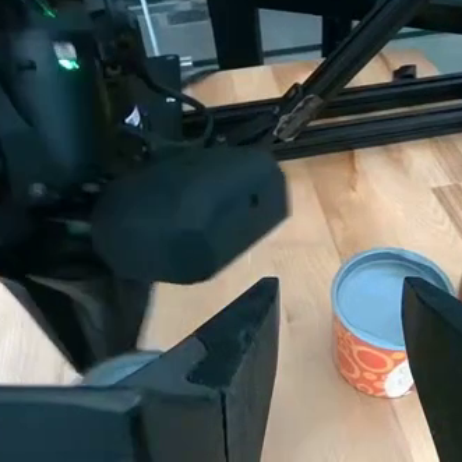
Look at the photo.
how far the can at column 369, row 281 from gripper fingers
5.6 inches
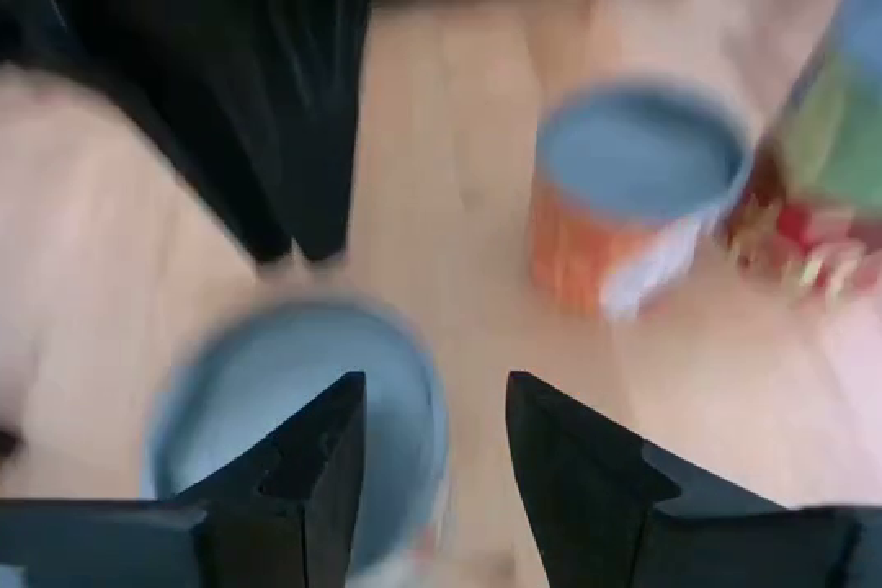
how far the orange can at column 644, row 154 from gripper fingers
4.7 inches
